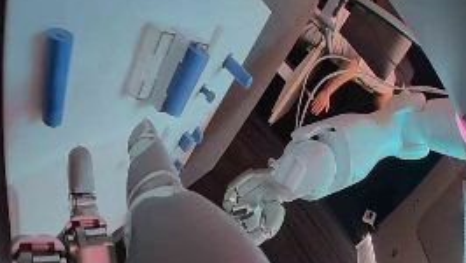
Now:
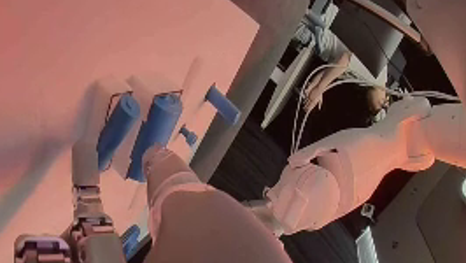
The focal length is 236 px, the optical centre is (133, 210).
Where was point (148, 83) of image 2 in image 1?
[184, 32]
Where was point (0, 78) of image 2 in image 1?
out of view
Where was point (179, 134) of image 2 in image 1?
[200, 92]
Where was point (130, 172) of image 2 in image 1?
[165, 106]
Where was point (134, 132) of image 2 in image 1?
[171, 70]
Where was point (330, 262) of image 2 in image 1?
[328, 261]
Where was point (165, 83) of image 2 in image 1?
[197, 36]
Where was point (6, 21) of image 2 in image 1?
out of view
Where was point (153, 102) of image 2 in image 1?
[189, 47]
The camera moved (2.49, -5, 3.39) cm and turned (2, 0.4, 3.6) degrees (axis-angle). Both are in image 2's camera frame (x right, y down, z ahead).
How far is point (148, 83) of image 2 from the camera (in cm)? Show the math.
In image 1: (184, 32)
Lens distortion: too large to triangulate
Estimated depth ~ 14.4 cm
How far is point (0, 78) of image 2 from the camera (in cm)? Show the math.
In image 1: out of view, so can't triangulate
Estimated depth ~ 8.0 cm
